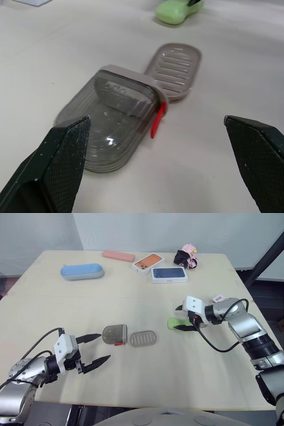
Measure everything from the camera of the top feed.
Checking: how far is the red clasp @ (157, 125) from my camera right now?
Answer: about 17.3 cm
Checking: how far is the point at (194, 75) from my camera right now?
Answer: about 23.0 cm
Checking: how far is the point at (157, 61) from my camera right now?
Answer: about 25.4 cm
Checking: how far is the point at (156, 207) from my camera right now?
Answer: about 13.2 cm
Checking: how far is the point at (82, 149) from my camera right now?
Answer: about 8.8 cm
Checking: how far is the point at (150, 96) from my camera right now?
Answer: about 17.0 cm
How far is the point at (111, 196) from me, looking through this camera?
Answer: about 13.8 cm
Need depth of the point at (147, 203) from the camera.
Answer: about 13.4 cm
